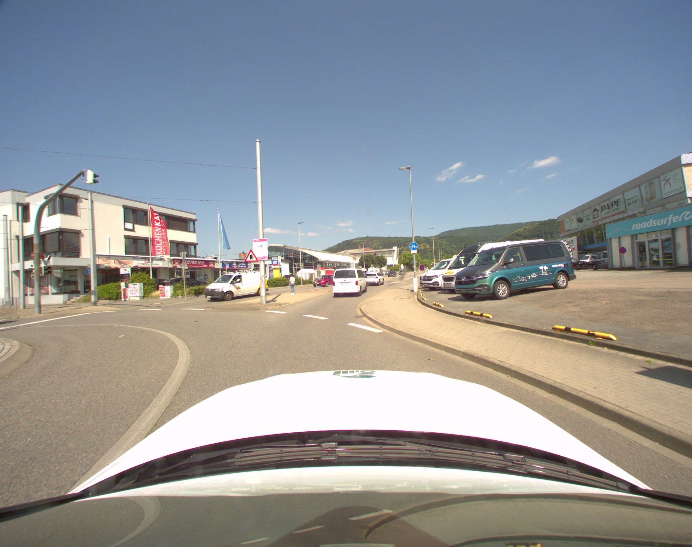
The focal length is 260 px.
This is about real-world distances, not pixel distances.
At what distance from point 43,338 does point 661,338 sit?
46.1ft

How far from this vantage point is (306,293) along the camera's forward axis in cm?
2204

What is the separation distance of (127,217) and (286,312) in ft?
105

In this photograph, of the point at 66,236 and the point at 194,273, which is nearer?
the point at 66,236

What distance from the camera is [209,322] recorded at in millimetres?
9521

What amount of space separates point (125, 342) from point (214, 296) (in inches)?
479

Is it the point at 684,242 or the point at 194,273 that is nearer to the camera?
the point at 684,242

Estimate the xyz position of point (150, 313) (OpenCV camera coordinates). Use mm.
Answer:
(-10714, 2190, 13846)

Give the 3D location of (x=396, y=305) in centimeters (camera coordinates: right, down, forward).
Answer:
(201, 148, 1148)

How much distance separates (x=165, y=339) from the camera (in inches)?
261

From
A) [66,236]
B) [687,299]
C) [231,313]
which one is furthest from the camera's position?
[66,236]

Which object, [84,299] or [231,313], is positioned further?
[84,299]

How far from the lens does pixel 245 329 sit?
790cm

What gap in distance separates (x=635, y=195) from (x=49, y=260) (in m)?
57.8

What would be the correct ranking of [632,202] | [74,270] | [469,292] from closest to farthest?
1. [469,292]
2. [74,270]
3. [632,202]

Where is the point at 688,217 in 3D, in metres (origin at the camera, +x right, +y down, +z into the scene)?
(23.12, -3.70, 17.73)

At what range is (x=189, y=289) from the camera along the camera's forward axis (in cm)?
2181

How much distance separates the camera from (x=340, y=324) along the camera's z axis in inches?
326

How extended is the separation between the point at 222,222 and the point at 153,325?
18084 millimetres

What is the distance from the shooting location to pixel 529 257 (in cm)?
974

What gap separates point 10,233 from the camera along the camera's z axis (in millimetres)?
27121

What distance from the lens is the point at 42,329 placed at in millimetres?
9744

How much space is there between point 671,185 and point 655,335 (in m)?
38.3
